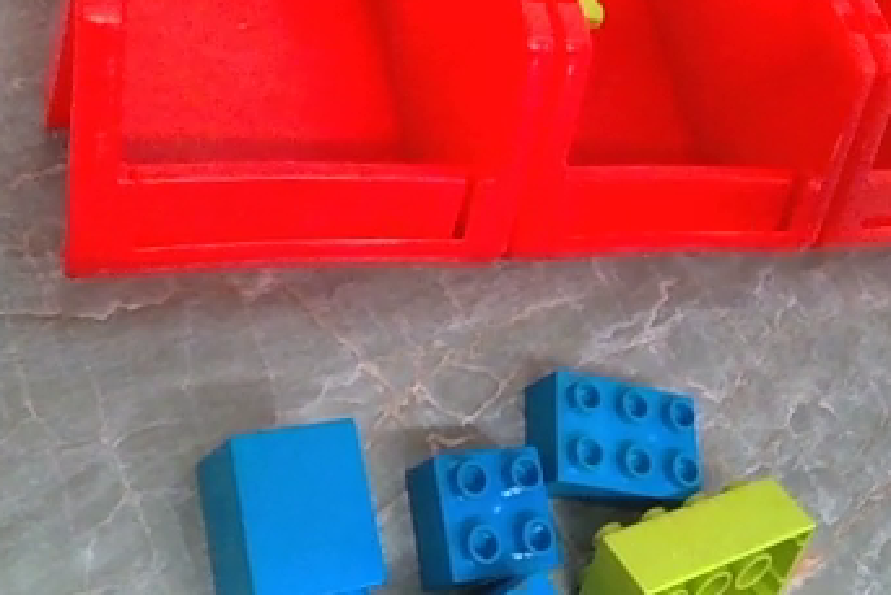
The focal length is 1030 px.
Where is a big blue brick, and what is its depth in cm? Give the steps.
Position in the image: (281, 492)
Edge pixels: (209, 541), (372, 512)
Size in the image = √((372 − 209)² + (541 − 512)²) = 166 px
True size ≈ 4.0 cm
Distance = focal length × true size ÷ size in the image = 1030 × 4.0 ÷ 166 = 24.8 cm
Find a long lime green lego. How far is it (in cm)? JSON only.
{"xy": [674, 575], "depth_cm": 25.9}
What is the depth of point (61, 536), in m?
0.239
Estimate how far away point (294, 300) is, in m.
0.291
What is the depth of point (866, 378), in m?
0.368
